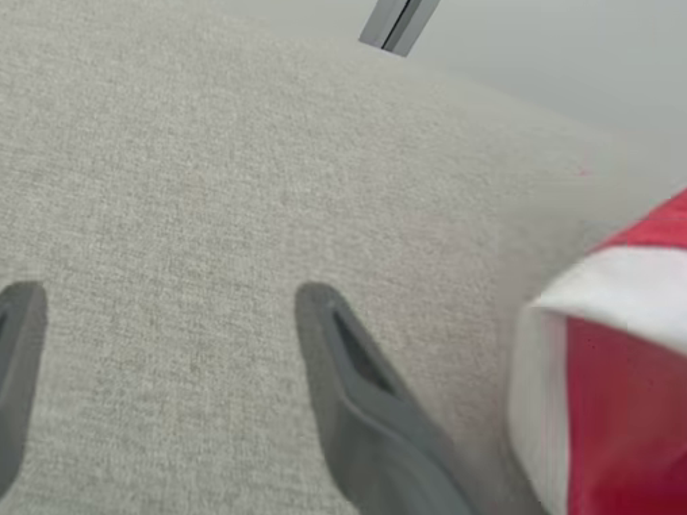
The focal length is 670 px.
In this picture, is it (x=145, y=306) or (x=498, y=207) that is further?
(x=498, y=207)

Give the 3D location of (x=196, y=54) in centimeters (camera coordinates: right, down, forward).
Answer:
(-6.9, -9.7, 30.9)

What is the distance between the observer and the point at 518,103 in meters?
0.442

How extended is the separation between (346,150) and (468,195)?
0.191ft

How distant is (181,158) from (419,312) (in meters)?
0.100

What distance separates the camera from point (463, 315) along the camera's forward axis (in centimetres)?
24.3

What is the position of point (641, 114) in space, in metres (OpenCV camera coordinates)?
(0.350, -0.172, 0.884)

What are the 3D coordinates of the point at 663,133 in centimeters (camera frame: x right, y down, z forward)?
(38.0, -15.2, 90.1)

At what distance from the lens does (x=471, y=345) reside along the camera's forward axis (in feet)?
0.764

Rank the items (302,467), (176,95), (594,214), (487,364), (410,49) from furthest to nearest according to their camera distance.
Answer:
(410,49) > (594,214) > (176,95) > (487,364) > (302,467)

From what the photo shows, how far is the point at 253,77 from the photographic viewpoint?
1.025 feet

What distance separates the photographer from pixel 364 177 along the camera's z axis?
0.929 feet

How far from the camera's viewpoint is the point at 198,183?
231 millimetres

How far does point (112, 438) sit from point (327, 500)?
2.20 inches

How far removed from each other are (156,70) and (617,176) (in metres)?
0.266

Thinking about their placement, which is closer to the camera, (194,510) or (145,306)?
(194,510)

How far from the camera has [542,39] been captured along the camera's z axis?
2.633ft

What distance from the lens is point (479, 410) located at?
21.3cm

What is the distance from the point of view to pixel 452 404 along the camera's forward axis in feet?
0.690

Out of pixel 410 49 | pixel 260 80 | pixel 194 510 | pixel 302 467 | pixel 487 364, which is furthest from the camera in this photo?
pixel 410 49

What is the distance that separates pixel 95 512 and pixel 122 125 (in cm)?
14.8

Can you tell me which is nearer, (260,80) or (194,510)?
(194,510)

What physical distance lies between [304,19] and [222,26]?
40.3cm
